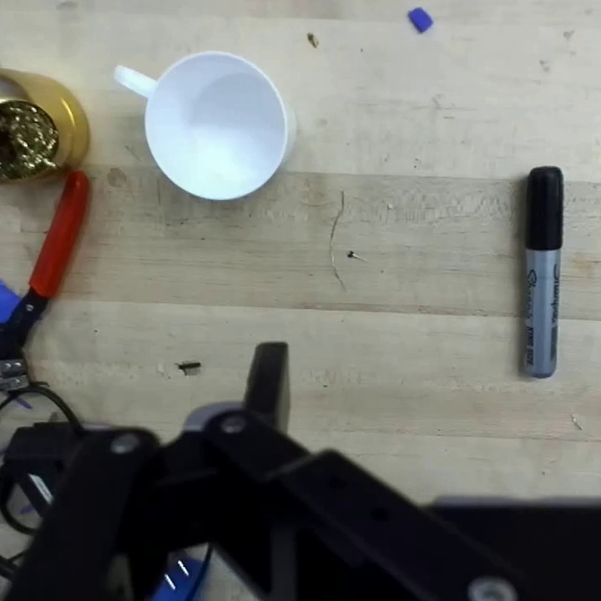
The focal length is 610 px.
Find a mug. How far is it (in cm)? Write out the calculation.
Position in the image: (217, 125)
Endpoints: (185, 57), (249, 193)
Apparent span = sqrt((249 - 185)^2 + (193 - 57)^2) = 150 px
True span ≈ 7.3 cm
Distance from the camera = focal length * true span / apparent span = 610 * 7.3 / 150 = 29.7 cm
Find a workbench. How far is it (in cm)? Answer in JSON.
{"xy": [388, 360], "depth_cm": 42.5}
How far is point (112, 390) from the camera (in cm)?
43.7
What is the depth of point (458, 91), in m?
0.38
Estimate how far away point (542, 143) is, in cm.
38.5
